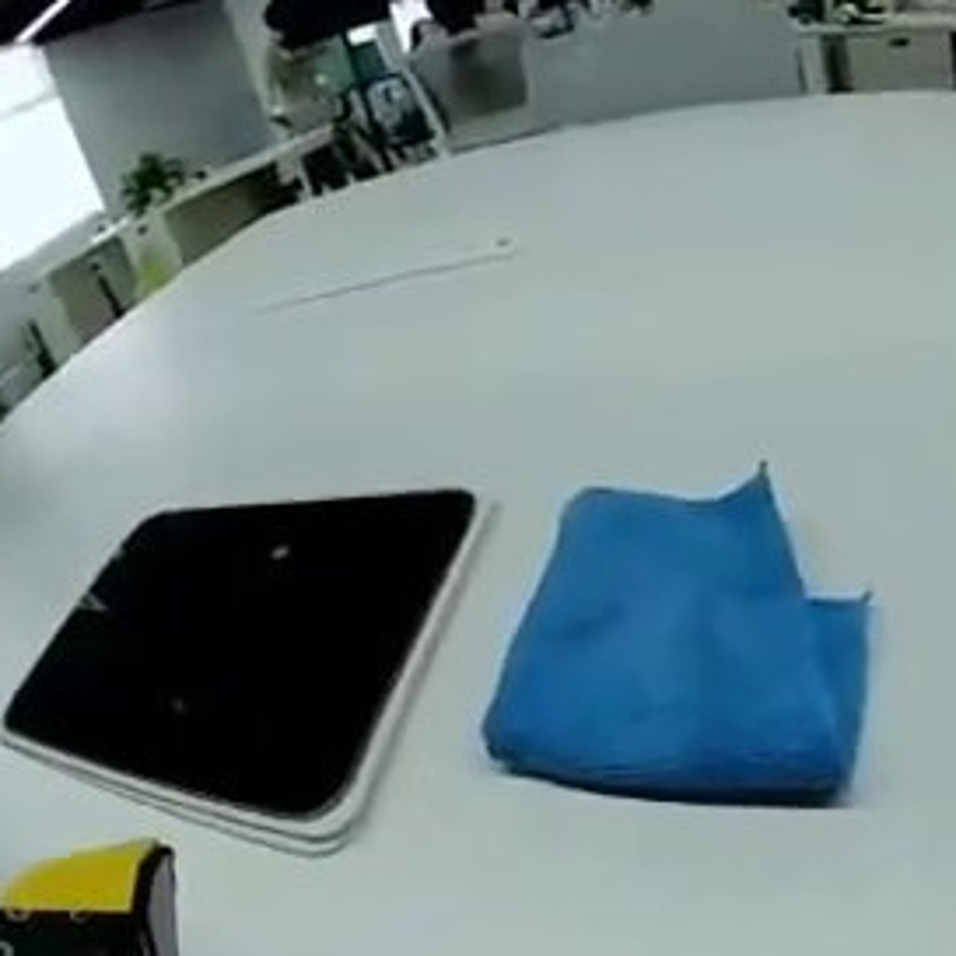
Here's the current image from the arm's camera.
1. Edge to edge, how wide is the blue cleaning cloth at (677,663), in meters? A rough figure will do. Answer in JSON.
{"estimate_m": 0.11}
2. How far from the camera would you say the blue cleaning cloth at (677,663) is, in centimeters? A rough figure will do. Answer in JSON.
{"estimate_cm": 21}
